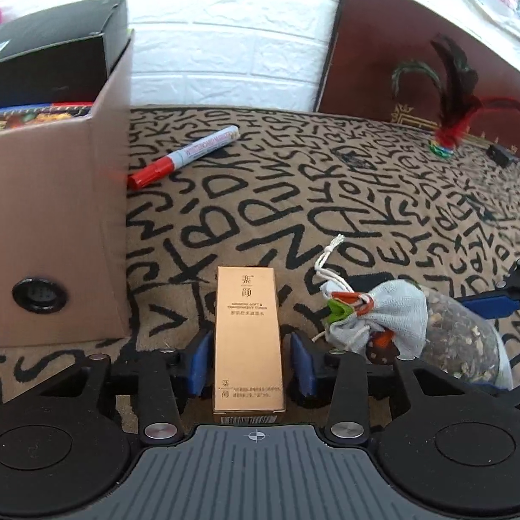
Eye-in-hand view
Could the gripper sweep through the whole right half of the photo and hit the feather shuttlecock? Yes
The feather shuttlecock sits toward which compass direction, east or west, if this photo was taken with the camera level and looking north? East
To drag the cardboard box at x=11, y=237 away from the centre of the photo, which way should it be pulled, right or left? Left
